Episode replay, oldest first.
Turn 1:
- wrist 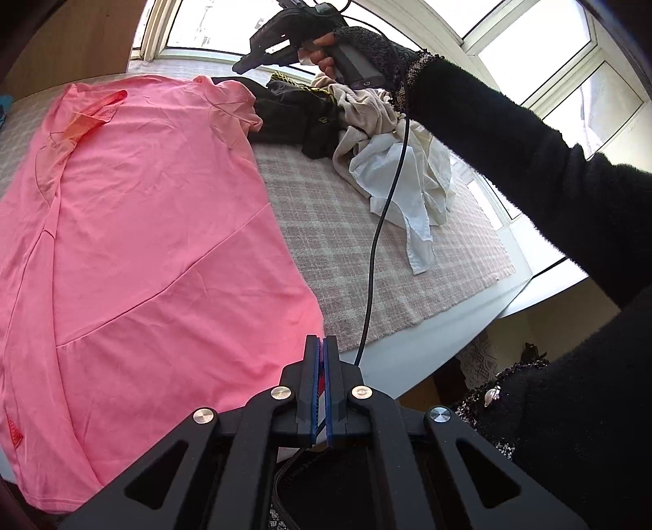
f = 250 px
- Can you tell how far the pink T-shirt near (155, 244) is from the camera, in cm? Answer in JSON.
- {"value_cm": 18.0}
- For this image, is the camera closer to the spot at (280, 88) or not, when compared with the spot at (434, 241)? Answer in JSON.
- {"value": true}
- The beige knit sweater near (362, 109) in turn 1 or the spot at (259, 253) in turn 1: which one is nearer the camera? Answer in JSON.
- {"value": "spot at (259, 253) in turn 1"}
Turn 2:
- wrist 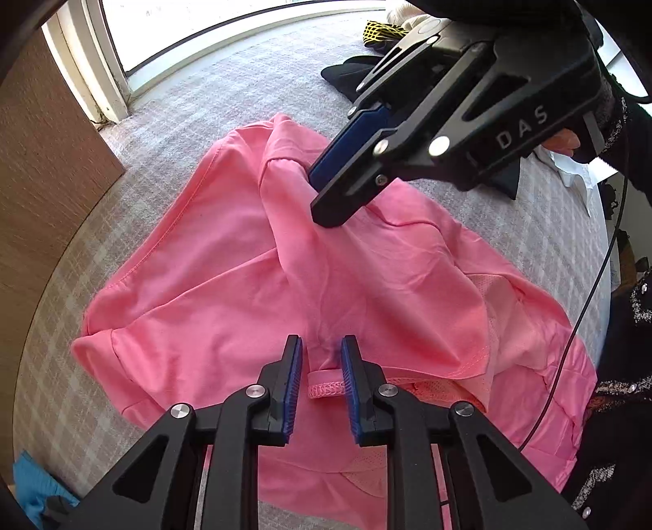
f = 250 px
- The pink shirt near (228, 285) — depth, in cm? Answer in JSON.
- {"value_cm": 13.2}
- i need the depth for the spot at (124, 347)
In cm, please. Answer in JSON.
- {"value_cm": 10.8}
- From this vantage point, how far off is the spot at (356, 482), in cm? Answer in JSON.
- {"value_cm": 11.5}
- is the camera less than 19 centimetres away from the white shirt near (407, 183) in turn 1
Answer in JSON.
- {"value": false}
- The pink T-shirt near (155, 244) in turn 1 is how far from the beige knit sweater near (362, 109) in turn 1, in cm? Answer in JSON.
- {"value_cm": 33.3}
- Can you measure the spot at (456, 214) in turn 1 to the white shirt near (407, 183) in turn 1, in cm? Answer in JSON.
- {"value_cm": 27.7}
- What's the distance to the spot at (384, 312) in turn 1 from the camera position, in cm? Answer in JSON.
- {"value_cm": 27.9}
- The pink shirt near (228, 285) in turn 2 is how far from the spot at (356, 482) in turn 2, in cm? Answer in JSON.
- {"value_cm": 14.3}
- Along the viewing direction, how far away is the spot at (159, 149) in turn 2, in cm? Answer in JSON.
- {"value_cm": 15.4}
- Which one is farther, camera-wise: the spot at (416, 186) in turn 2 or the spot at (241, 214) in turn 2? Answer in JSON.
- {"value": "spot at (416, 186) in turn 2"}
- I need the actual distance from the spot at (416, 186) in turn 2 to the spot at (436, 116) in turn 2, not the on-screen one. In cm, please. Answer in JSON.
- {"value_cm": 13.1}
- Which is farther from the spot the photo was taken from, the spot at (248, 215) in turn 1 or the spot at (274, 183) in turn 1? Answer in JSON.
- {"value": "spot at (274, 183) in turn 1"}
